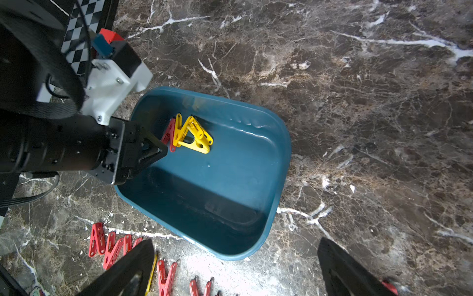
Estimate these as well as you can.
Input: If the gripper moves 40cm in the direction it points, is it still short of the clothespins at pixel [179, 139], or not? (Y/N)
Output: N
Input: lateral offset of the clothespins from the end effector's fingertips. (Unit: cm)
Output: left: 9.6cm
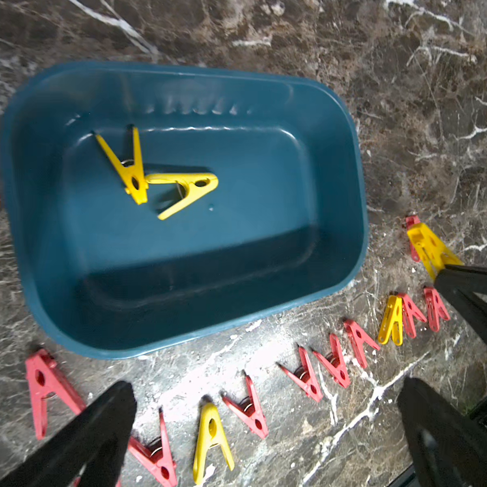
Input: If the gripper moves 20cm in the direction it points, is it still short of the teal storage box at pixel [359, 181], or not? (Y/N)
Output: N
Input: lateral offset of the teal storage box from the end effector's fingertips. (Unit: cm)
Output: right: 8.4cm
